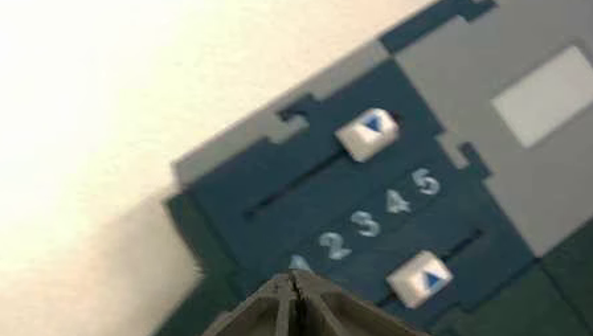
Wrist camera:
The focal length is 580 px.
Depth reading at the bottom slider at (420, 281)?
Approximately 207 millimeters
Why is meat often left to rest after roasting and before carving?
Resting helps the meat hold on to its juices when it is cut.
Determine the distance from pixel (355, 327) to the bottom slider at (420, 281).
Approximately 111 millimeters
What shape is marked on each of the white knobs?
Each white knob is marked with a blue triangle.
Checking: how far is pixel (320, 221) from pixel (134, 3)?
Approximately 118 millimeters
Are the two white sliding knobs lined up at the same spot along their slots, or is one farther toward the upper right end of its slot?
They are not lined up, as the upper knob is farther toward the upper right end of its slot.
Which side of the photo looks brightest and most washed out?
The left side is the brightest and most washed out.
